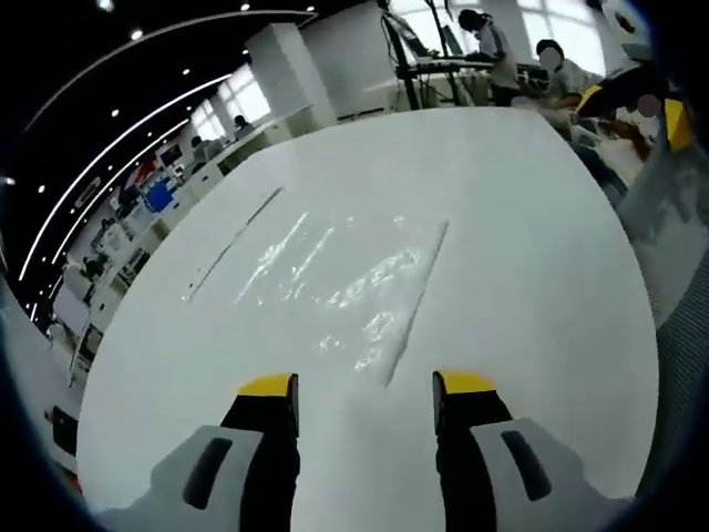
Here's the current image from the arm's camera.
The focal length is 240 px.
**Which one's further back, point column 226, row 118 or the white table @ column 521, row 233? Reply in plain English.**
Point column 226, row 118, by depth.

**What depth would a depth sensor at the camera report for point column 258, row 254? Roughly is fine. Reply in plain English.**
Roughly 31 cm from the viewpoint.

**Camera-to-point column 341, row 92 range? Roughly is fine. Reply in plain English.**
The camera is 365 cm from point column 341, row 92.

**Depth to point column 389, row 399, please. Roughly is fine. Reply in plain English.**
Estimated at 14 cm.

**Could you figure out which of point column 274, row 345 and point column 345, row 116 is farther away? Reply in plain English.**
Point column 345, row 116 is the farther one.

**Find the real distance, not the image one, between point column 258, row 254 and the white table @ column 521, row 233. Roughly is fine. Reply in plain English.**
The distance is about 33 cm.

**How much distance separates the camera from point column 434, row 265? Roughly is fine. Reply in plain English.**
Roughly 20 cm from the viewpoint.

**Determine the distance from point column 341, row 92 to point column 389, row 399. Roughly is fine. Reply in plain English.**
Looks like 496 cm.

